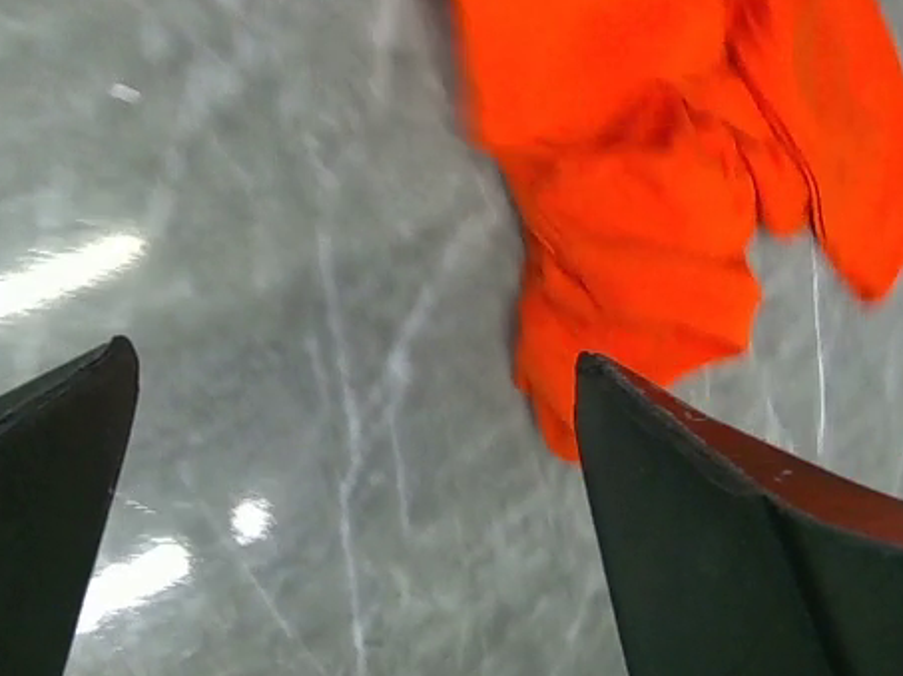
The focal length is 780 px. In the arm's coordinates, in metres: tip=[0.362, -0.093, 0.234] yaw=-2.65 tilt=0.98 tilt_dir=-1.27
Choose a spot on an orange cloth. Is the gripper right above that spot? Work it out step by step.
Orange cloth: at (686, 78)
Going straight down, the gripper lands at: (246, 342)
Gap right in the image ≈ 0.203 m
Gap up in the image ≈ 0.131 m
Image right, in the arm's axes = (cos(yaw), sin(yaw)) = (cos(-2.65), sin(-2.65)) = (-0.882, -0.472)
Image up, in the arm's axes = (-sin(yaw), cos(yaw)) = (0.472, -0.882)
Move = gap right × image right + gap up × image up = 0.203 × (-0.882, -0.472) + 0.131 × (0.472, -0.882) = (-0.117, -0.211) m
Goal = tip + move = (0.362, -0.093) + (-0.117, -0.211) = (0.245, -0.304) m
Length of the move = √((-0.117)² + (-0.211)²) = 0.241 m
Lined up (within 0.02 m)? 0.241 ≥ 0.02, so no
